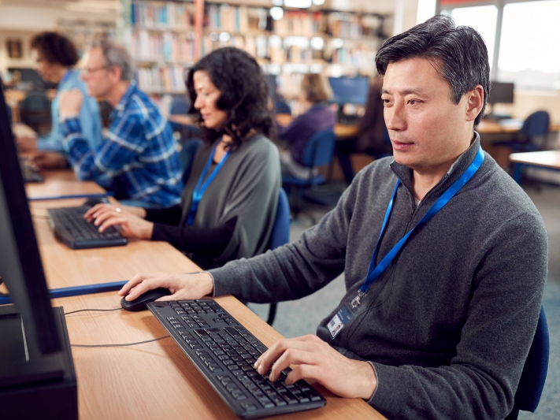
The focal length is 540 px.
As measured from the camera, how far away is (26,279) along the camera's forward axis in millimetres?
579

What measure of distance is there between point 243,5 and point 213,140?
5.35m

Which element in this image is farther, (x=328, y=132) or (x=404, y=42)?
(x=328, y=132)

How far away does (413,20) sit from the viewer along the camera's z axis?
7504mm

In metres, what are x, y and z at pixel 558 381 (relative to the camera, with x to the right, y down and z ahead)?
(1.16, 0.71, 2.27)

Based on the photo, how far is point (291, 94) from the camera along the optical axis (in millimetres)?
7345

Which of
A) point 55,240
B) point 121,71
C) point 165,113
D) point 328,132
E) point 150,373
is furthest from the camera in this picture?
point 165,113

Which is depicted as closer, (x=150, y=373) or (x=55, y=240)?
(x=150, y=373)

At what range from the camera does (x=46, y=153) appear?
2.99 m

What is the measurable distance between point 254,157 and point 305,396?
3.65ft

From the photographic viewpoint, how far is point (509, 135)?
22.6 ft

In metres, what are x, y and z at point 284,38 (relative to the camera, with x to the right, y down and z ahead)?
(0.06, -2.31, 7.33)

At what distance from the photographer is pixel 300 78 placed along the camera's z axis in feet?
24.0

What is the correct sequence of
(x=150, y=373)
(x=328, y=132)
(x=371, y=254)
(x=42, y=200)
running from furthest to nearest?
1. (x=328, y=132)
2. (x=42, y=200)
3. (x=371, y=254)
4. (x=150, y=373)

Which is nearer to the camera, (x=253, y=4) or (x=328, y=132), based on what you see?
(x=328, y=132)

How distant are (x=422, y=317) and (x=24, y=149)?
3.11 m

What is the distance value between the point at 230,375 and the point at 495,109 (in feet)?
25.5

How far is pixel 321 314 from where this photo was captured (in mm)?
2894

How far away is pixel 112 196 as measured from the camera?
7.80ft

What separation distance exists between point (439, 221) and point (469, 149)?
0.15m

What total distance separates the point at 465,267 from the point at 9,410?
29.7 inches

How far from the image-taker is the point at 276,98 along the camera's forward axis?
21.4ft

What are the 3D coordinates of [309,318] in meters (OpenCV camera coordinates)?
(0.15, 0.57, 2.84)
